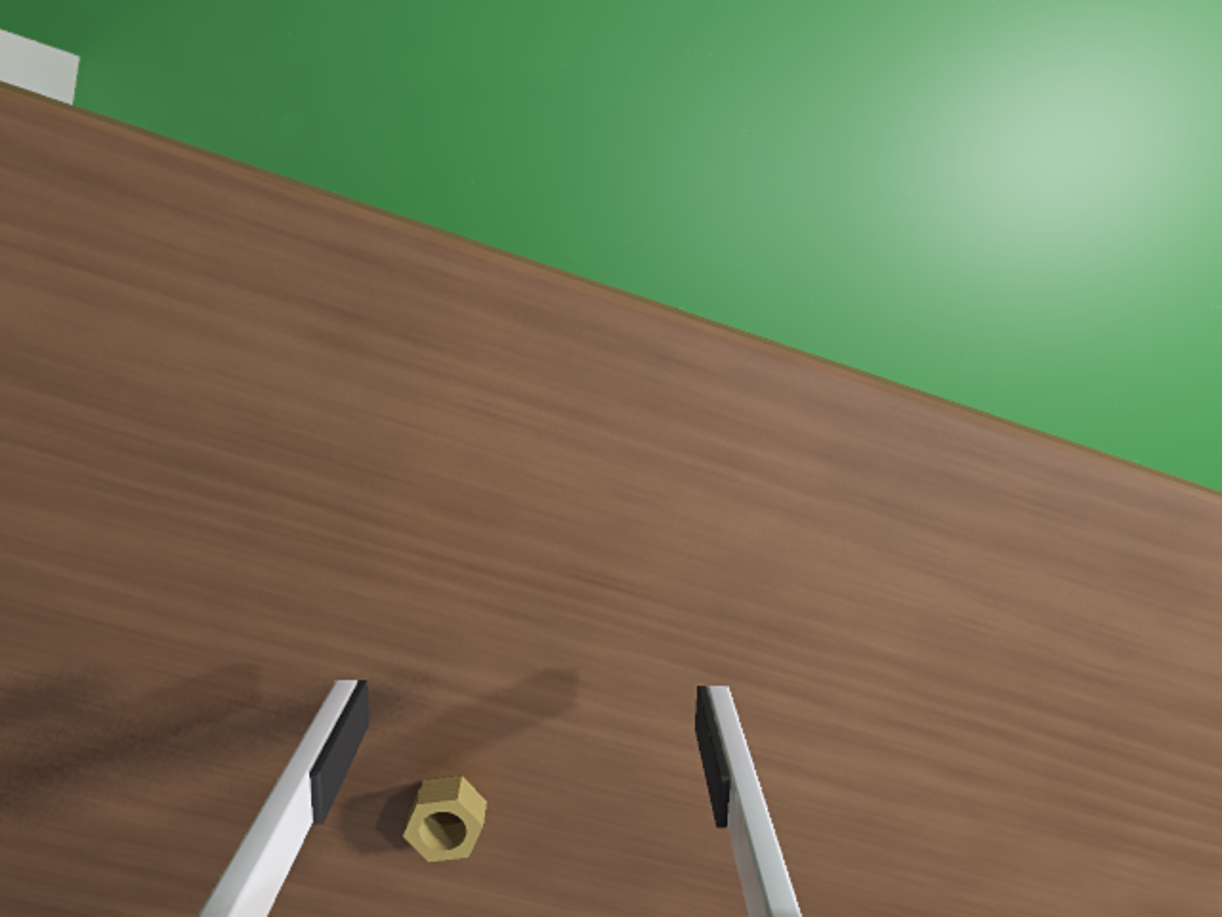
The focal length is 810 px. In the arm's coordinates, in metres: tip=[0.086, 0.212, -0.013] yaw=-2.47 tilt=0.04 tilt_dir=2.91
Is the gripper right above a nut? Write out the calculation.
Nut: at (442, 833)
Spot straight below the gripper: (539, 628)
Error right in the image ≈ -0.027 m
Error up in the image ≈ -0.063 m
Image right, in the arm's axes = (cos(yaw), sin(yaw)) = (cos(-2.47), sin(-2.47)) = (-0.783, -0.622)
Image up, in the arm's axes = (-sin(yaw), cos(yaw)) = (0.622, -0.783)
Move = error right × image right + error up × image up = -0.027 × (-0.783, -0.622) + (-0.063) × (0.622, -0.783) = (-0.018, 0.066) m
New position = tip + move = (0.086, 0.212) + (-0.018, 0.066) = (0.068, 0.278) m
Length of the move = √((-0.018)² + 0.066²) = 0.068 m
Lined up (within 0.02 m)? 0.068 ≥ 0.02, so no
